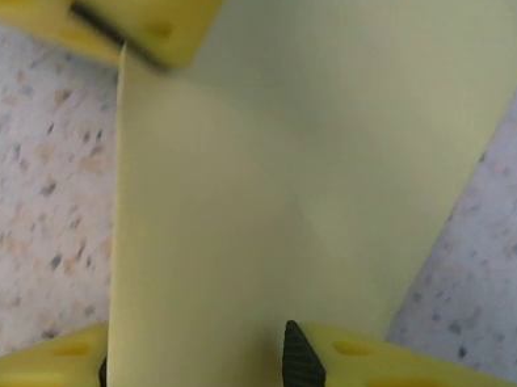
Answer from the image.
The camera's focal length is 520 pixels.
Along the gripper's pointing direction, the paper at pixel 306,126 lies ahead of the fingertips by 35 mm.
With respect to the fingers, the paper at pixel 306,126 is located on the right.
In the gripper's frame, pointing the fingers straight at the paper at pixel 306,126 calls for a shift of 21 mm to the right and 29 mm up.
